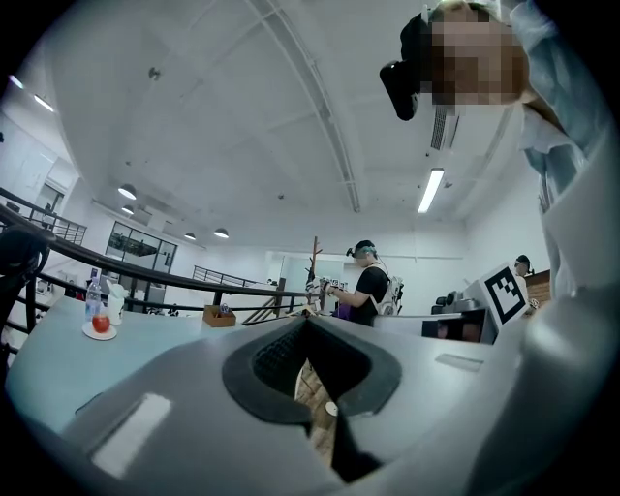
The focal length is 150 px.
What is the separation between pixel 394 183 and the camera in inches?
115.97

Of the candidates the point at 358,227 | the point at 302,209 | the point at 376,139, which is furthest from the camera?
the point at 302,209

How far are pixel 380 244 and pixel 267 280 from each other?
3.916 meters

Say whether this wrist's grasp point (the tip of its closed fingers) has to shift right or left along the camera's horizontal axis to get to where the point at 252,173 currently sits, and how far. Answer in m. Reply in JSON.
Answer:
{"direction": "left", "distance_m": 1.455}

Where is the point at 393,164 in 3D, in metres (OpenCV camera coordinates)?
(1.716, -1.619, 2.457)

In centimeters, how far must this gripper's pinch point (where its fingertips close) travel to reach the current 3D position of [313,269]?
152.6

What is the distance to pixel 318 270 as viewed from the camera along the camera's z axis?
5.547 meters

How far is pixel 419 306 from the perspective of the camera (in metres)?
2.956

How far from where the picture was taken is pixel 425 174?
240.6 cm

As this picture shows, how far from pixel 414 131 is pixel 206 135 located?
3.926m

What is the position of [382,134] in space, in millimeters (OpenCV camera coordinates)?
(1239, -1853, 1937)

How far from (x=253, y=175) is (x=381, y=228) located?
3.784 metres

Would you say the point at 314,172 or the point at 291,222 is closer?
the point at 314,172

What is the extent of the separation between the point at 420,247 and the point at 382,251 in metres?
1.065

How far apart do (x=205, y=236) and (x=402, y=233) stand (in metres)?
7.945

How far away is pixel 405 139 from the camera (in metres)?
1.866

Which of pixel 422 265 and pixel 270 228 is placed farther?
pixel 270 228

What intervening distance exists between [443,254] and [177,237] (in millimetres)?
9873

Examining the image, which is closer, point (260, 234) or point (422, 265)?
point (422, 265)

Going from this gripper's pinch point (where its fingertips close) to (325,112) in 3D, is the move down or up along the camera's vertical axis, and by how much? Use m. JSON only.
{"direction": "up", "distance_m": 2.027}

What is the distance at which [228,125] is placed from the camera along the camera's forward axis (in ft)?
7.016

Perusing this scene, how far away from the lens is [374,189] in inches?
130.03

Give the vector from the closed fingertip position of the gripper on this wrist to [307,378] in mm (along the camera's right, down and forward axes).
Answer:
(-9, 1747, 1464)

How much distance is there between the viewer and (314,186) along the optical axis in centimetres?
370.2

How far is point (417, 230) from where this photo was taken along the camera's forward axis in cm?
346.4

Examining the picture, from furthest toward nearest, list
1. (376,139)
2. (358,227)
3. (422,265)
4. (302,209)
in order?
(302,209) → (358,227) → (422,265) → (376,139)

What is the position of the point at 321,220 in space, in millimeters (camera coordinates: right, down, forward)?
(426, -790, 4583)
